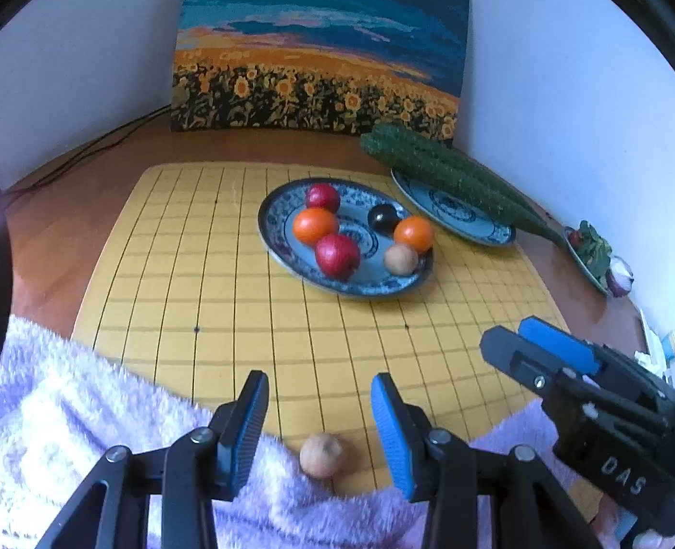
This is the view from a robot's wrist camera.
How far is the small tan fruit located at (x=323, y=455) to the yellow grid board located at (x=214, y=283)?
Options: 62 mm | 284 mm | 132 mm | 29 mm
132 mm

i need the depth for the small tan fruit located at (x=323, y=455)
Options: 80 mm | 40 mm | 56 mm | 115 mm
115 mm

Point (x=354, y=199) and point (x=279, y=194): distance?
Options: 77 mm | 142 mm
77 mm

